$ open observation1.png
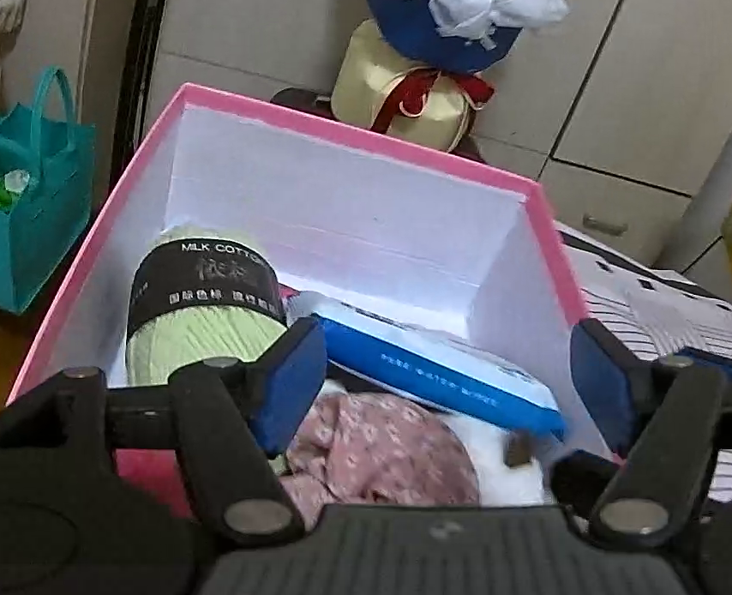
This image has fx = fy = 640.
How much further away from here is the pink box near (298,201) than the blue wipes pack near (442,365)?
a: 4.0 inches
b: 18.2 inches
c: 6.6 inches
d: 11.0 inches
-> a
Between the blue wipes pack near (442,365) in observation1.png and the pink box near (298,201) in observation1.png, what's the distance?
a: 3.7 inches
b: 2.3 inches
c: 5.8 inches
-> c
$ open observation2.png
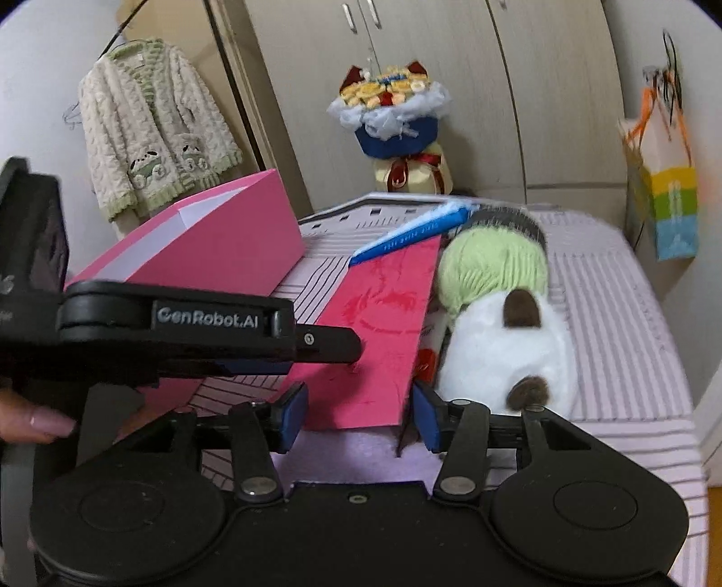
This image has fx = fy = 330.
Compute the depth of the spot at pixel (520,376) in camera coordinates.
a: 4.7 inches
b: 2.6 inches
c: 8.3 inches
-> a
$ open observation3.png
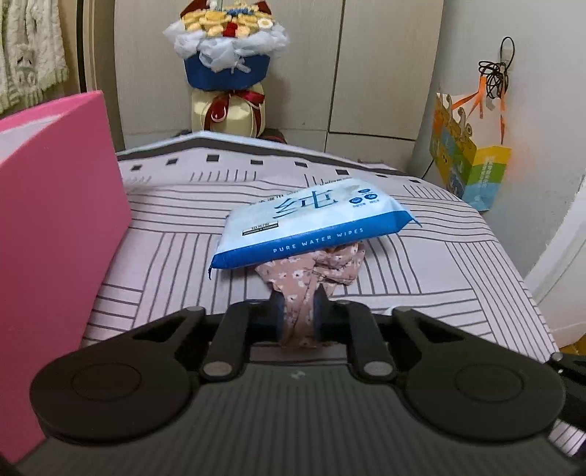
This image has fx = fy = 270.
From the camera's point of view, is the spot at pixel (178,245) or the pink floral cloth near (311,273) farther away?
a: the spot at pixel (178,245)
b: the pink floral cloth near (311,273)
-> a
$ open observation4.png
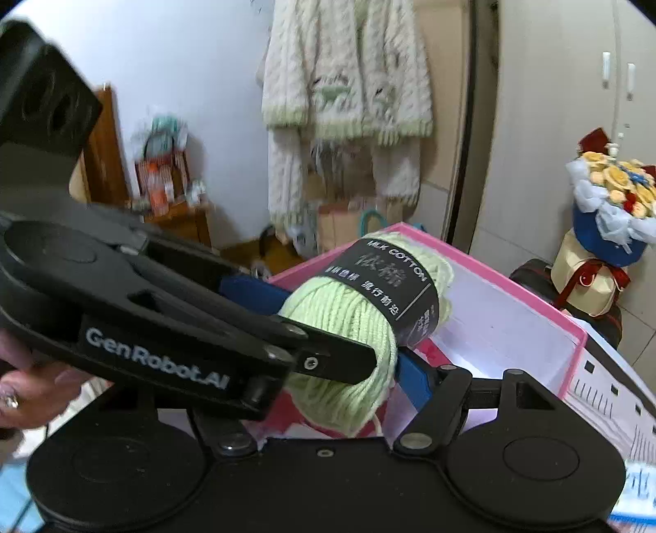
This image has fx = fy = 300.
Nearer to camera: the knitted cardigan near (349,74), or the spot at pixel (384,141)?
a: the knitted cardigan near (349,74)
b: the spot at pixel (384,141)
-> a
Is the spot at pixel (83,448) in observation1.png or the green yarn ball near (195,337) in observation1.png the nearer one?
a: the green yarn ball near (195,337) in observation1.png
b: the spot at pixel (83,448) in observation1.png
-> b
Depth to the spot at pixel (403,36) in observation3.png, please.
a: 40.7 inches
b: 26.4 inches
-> b
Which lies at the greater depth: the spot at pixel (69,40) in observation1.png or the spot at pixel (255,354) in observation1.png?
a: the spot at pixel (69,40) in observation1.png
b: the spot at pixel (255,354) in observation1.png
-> a
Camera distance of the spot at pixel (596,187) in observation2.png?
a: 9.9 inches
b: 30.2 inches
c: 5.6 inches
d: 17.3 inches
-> b
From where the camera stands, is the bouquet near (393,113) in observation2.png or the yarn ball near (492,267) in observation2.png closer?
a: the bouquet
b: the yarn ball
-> b
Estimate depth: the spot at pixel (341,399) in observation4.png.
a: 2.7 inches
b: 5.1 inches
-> b
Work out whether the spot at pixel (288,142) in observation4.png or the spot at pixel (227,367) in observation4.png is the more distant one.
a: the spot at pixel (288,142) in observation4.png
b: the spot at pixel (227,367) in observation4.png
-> a
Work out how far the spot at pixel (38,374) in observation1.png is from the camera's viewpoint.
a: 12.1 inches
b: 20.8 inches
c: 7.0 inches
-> c
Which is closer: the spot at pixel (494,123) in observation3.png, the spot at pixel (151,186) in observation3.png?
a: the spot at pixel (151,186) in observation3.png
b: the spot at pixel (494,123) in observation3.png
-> a
